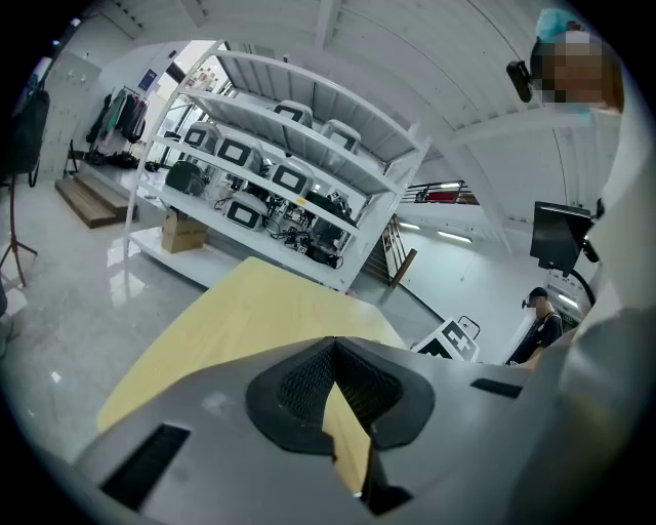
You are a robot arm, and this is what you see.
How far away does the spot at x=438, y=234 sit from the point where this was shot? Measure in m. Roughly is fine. 4.6 m
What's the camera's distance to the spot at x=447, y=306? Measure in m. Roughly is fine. 3.5 m
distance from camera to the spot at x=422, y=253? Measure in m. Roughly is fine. 4.9 m
